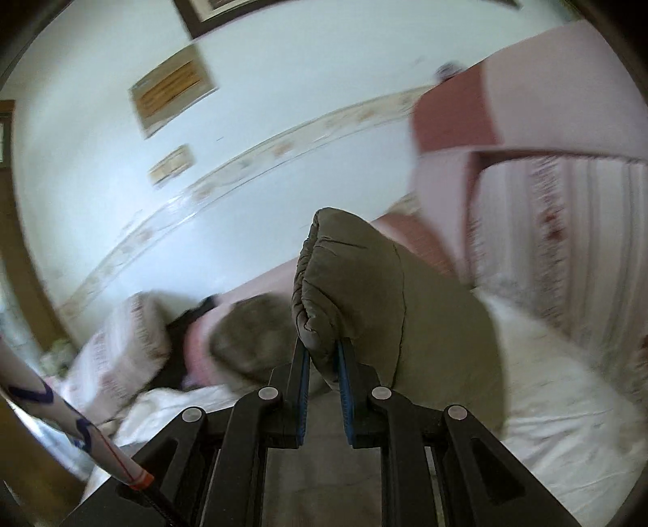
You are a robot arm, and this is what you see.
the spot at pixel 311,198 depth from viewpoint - 81 cm
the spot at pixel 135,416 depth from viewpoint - 60 cm
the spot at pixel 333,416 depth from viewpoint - 37 cm
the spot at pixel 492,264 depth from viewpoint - 48 cm
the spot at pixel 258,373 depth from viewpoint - 56 cm
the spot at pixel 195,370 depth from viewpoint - 71 cm
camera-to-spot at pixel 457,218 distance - 56 cm
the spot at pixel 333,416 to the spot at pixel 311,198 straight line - 67 cm
